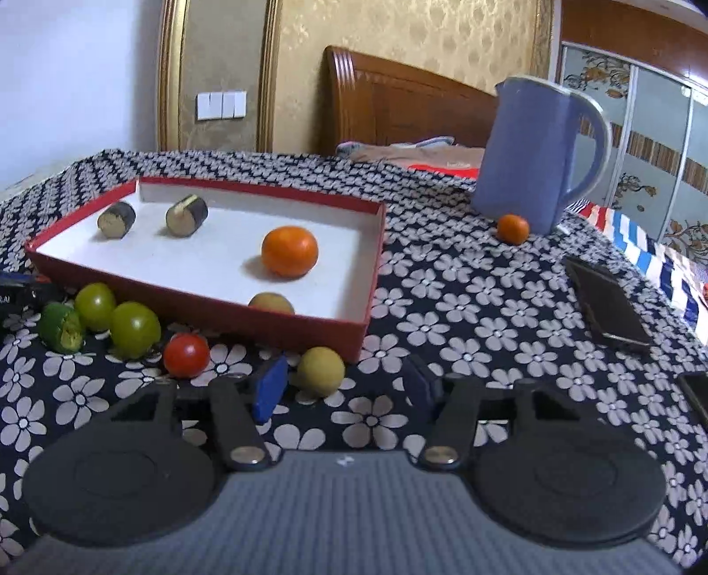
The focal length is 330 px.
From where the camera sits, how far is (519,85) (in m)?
0.371

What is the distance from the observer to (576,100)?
33.6 cm

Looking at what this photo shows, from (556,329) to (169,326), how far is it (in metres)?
0.302

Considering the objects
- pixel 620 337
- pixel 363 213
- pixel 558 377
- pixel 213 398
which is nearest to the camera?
pixel 213 398

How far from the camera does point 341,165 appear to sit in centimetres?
59.0

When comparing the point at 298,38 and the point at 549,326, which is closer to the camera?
the point at 549,326

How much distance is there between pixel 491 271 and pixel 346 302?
15.9 cm

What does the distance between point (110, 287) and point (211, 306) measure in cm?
9.0

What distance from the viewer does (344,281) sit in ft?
0.883

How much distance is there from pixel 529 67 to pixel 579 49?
1.152 m

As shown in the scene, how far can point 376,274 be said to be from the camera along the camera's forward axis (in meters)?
0.218

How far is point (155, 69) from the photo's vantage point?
0.805 metres

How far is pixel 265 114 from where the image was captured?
3.471 ft

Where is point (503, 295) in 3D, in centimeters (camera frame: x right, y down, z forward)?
(14.4, 1.4, 27.5)

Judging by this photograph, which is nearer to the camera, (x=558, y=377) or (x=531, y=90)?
(x=558, y=377)

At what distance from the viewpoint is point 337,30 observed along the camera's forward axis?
42.43 inches

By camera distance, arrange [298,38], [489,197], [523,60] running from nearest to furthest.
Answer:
[489,197], [298,38], [523,60]

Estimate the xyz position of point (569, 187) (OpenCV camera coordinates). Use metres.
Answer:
(0.343, -0.141, 0.405)

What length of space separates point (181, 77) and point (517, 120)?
97.6 cm

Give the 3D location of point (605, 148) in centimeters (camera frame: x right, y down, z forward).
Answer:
(36.9, -18.5, 32.9)

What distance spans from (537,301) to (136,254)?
383 mm

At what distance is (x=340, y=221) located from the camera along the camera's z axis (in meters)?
0.345
